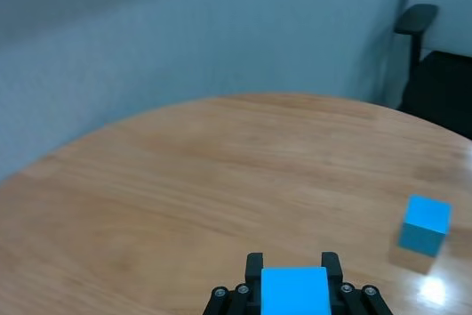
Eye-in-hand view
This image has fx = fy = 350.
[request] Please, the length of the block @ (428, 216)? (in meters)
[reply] Roughly 0.041 m.
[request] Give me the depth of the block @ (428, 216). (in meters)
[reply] Roughly 0.253 m.
